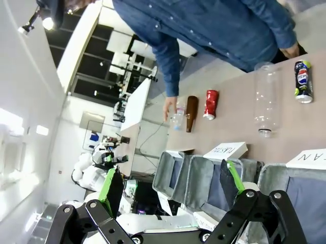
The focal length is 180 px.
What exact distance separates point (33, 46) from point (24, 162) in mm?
2093

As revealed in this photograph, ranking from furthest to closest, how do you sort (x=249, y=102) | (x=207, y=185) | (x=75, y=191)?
(x=75, y=191) > (x=207, y=185) > (x=249, y=102)

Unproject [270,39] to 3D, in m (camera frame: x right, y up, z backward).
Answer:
(0.399, 0.320, -0.556)

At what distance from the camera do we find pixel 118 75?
5868 mm

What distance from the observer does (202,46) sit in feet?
2.28

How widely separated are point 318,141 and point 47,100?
4.41 m

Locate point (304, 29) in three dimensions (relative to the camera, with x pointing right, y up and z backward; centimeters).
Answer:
(112.7, 76.3, -101.4)

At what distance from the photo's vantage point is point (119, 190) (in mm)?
135

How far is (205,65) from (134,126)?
4.606ft

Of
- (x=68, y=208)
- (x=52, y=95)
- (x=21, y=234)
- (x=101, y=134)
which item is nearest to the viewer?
(x=68, y=208)

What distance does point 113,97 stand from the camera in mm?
5718

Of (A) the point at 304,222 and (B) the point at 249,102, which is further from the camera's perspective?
(B) the point at 249,102

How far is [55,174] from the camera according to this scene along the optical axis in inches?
181.45

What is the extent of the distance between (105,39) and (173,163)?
5972 millimetres

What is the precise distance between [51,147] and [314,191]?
554.1 centimetres

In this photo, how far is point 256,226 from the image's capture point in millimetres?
390

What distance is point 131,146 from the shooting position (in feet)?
6.66

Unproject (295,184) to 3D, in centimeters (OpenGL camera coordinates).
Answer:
(34.3, -15.4, -37.6)

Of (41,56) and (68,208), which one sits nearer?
(68,208)

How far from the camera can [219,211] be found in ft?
1.95

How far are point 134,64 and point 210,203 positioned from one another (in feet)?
15.84

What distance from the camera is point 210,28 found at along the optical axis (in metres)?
0.57

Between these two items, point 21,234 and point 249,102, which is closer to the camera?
point 249,102
